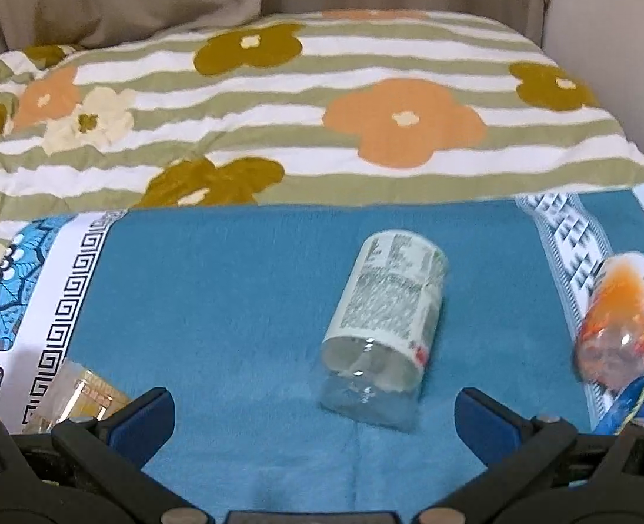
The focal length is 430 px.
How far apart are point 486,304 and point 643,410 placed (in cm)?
14.5

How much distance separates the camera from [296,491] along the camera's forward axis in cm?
23.5

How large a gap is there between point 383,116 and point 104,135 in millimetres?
575

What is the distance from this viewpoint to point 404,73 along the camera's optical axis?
857 mm

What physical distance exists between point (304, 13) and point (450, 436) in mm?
1288

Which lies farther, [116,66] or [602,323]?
[116,66]

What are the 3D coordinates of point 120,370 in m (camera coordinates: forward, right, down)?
(0.290, -0.148, 0.078)

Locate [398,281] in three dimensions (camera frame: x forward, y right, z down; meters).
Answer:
(0.250, 0.044, 0.011)

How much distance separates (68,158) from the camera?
775 millimetres

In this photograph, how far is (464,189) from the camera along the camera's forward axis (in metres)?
0.643

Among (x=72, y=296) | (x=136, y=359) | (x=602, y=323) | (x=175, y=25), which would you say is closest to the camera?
(x=602, y=323)

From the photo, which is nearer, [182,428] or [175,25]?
[182,428]

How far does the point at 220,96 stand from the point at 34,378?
27.99 inches

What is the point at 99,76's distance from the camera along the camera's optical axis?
0.958 meters

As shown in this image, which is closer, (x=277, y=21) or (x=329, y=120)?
(x=329, y=120)

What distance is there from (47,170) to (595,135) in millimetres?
1064

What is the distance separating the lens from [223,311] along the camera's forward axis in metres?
0.319

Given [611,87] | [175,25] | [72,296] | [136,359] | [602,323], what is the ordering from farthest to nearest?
[175,25], [611,87], [72,296], [136,359], [602,323]

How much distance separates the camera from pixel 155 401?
0.366 feet

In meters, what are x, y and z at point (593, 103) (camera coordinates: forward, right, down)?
(0.765, 0.579, -0.347)

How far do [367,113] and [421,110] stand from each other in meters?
0.101

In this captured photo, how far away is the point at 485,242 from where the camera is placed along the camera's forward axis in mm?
345

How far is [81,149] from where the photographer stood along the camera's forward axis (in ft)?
2.614
